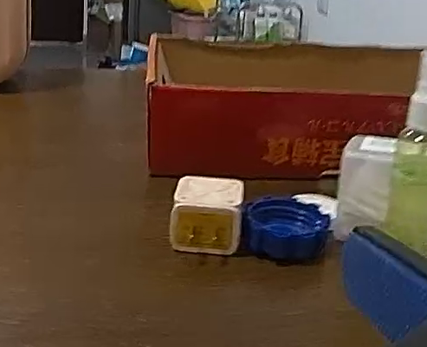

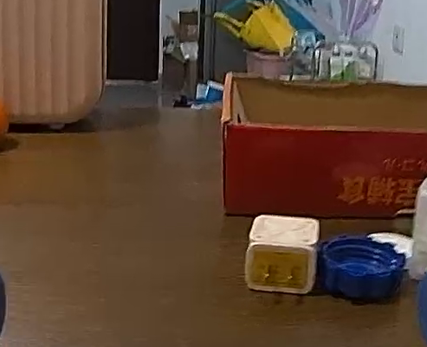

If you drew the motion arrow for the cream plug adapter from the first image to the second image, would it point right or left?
right

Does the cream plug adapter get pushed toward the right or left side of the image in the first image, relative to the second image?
left

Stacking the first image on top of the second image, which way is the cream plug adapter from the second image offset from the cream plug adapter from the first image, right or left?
right

